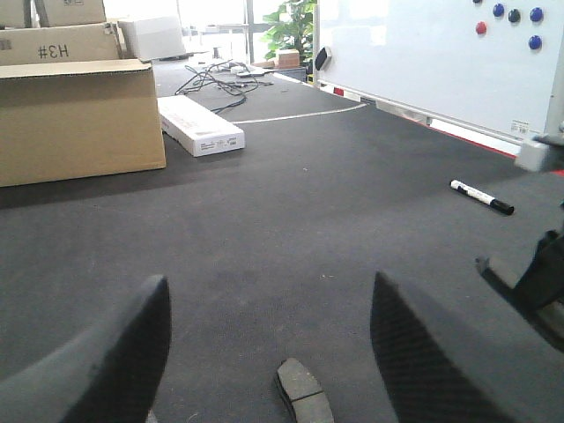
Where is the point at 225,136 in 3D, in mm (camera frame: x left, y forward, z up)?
(115, 1107, 146)

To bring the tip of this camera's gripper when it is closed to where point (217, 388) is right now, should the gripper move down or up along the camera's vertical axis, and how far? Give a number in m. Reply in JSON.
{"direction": "down", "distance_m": 0.161}

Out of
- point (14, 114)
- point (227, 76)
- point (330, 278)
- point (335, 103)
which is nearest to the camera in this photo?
point (330, 278)

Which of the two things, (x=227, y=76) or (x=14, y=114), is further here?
(x=227, y=76)

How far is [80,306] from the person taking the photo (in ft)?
1.835

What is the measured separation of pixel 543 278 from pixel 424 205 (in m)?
0.430

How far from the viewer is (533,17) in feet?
3.078

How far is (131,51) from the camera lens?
36.86 inches

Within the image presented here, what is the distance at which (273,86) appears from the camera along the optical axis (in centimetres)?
197.0

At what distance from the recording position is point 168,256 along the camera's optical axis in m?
0.665

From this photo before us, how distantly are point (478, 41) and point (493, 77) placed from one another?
0.101 metres

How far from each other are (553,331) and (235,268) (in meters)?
0.385

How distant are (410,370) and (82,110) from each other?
0.945m

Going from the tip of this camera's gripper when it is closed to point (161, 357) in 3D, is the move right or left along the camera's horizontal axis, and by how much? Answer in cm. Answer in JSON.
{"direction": "left", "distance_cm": 2.8}

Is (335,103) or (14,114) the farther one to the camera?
(335,103)

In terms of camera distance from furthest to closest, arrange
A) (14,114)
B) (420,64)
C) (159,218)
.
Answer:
1. (420,64)
2. (14,114)
3. (159,218)

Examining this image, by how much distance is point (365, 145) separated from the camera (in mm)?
1135

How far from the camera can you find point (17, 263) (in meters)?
0.659

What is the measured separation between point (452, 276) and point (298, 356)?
0.842 ft

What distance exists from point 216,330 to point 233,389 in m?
0.090

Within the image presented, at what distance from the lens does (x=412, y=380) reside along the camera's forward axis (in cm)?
9.4

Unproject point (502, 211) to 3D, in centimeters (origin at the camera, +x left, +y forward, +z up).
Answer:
(-40.0, 75.7, -3.1)

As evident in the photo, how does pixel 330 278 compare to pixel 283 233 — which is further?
pixel 283 233

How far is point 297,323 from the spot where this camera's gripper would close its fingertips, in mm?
413

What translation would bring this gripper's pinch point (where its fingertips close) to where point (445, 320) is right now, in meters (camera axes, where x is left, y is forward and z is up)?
(-0.036, -0.029, 0.004)

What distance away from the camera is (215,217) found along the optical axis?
0.780 metres

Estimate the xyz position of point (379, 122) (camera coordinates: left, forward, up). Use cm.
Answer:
(-33.2, 133.2, 21.6)
